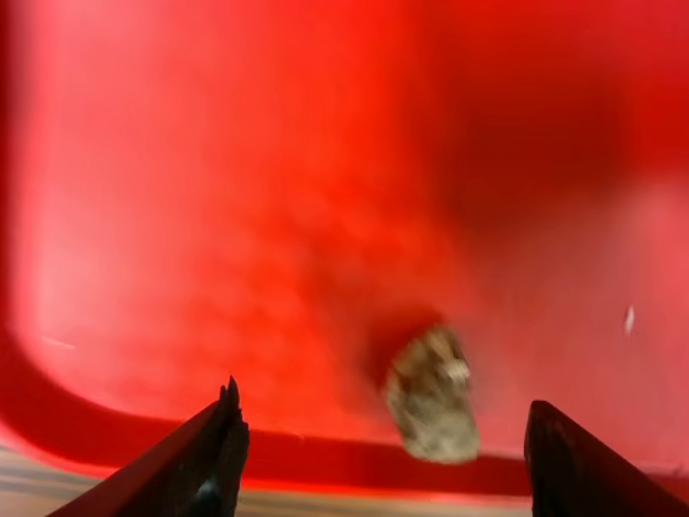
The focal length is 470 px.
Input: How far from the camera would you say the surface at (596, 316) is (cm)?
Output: 17.5 centimetres
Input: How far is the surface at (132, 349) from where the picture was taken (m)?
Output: 0.161 metres
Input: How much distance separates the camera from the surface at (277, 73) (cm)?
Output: 13.0 centimetres
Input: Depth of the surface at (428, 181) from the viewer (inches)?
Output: 5.7 inches
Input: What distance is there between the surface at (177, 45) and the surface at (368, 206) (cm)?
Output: 6.8 centimetres
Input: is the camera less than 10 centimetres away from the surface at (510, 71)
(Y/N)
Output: N
